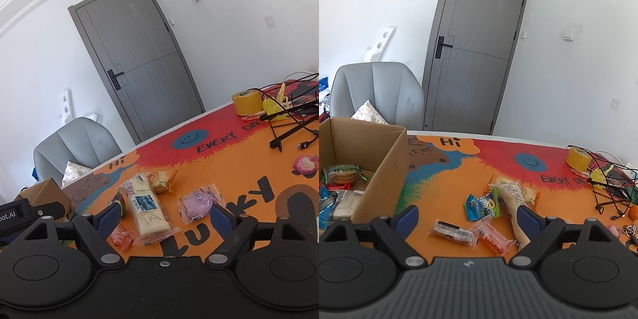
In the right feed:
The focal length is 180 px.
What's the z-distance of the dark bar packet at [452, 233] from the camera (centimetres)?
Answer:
21.8 cm.
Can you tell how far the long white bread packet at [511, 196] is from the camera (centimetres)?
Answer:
26.7 cm.
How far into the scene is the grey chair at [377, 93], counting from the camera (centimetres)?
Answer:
72.7 cm.
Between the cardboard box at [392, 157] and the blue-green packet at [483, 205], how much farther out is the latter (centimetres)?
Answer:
6.9 cm.
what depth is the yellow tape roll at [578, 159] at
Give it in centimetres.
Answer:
49.3 cm.
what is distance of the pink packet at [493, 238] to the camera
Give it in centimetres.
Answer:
22.3 cm.
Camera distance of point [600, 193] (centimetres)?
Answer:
41.8 cm.
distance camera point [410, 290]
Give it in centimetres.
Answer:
4.1 cm.
